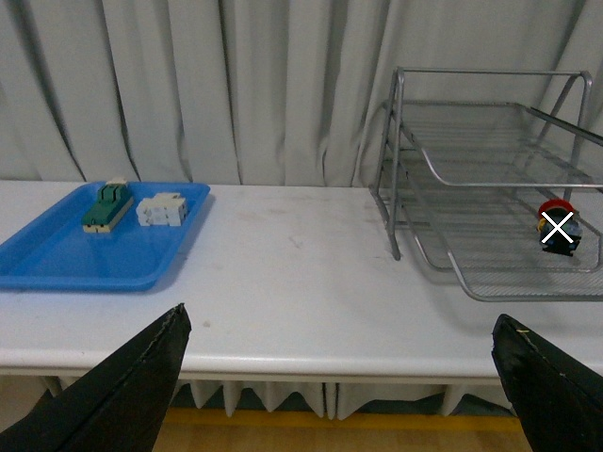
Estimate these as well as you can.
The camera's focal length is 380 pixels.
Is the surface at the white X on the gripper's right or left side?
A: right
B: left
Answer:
A
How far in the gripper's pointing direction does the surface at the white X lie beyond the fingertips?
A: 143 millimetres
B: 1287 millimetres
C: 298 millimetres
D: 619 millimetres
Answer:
C
